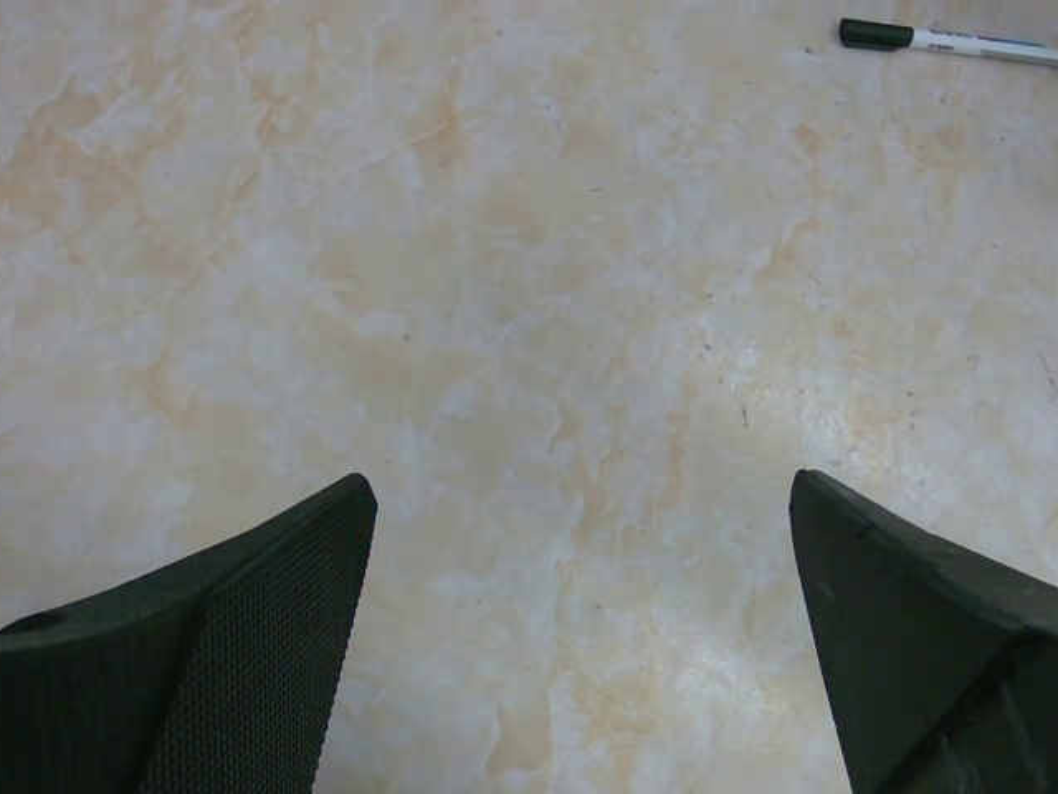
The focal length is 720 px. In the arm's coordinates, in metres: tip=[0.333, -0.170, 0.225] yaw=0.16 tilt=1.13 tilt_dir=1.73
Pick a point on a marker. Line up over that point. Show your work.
Marker: pixel (865, 33)
Spot straight below the gripper: (575, 545)
Offset right in the picture ≈ 0.167 m
Offset up in the picture ≈ 0.291 m
Picture right, in the arm's axes = (cos(yaw), sin(yaw)) = (cos(0.16), sin(0.16)) = (0.987, 0.159)
Picture up, in the arm's axes = (-sin(yaw), cos(yaw)) = (-0.159, 0.987)
Move = offset right × picture right + offset up × picture up = 0.167 × (0.987, 0.159) + 0.291 × (-0.159, 0.987) = (0.119, 0.314) m
New position = tip + move = (0.333, -0.170) + (0.119, 0.314) = (0.452, 0.144) m
Distance to move = √(0.119² + 0.314²) = 0.336 m
Lined up to begin with (within 0.02 m)? 0.336 ≥ 0.02, so no
